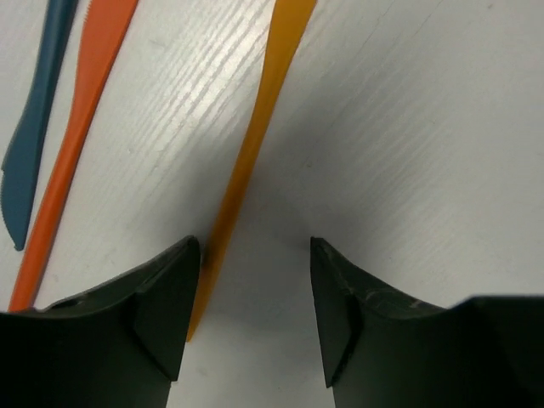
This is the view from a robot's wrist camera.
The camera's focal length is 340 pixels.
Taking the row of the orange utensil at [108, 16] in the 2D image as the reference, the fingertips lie below it.
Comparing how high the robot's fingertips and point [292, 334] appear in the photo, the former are higher.
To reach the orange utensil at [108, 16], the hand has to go left.
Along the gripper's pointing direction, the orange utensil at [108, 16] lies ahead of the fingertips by 0.048 m.
